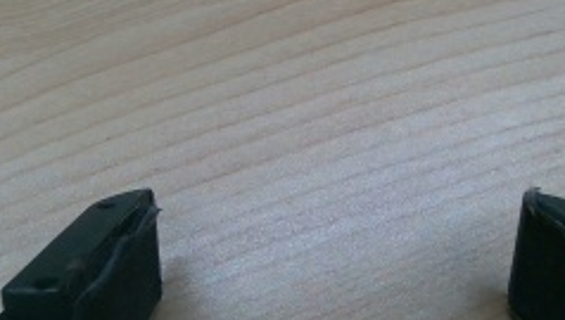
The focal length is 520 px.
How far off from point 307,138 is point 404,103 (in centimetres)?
2.8

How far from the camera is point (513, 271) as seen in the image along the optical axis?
0.097 m

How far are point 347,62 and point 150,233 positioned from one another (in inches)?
3.07

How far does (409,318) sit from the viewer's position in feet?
0.351

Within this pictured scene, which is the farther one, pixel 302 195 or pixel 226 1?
pixel 226 1

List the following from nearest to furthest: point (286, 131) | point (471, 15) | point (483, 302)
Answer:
1. point (483, 302)
2. point (286, 131)
3. point (471, 15)

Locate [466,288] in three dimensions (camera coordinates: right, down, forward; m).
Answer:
(0.040, 0.028, 0.111)

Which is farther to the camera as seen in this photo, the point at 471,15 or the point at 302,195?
the point at 471,15

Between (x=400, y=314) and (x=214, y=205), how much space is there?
0.048 m

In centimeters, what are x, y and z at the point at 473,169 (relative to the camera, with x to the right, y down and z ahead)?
(4.7, 0.2, 12.6)

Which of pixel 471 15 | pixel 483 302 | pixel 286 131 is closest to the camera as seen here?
pixel 483 302

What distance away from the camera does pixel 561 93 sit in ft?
0.451

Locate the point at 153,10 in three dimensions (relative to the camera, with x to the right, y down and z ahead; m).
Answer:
(-0.037, -0.043, 0.151)

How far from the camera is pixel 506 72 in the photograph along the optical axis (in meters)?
0.141

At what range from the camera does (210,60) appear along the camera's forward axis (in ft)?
0.466

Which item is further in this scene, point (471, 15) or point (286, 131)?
point (471, 15)

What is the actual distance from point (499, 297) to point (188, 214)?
7.2 centimetres

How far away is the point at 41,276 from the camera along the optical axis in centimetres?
6.4

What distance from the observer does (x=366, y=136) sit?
130 mm

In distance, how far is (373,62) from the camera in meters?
0.142

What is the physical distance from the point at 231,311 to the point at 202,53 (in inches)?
2.82

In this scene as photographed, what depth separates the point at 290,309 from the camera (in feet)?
0.354

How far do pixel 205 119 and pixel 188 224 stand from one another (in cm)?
2.9
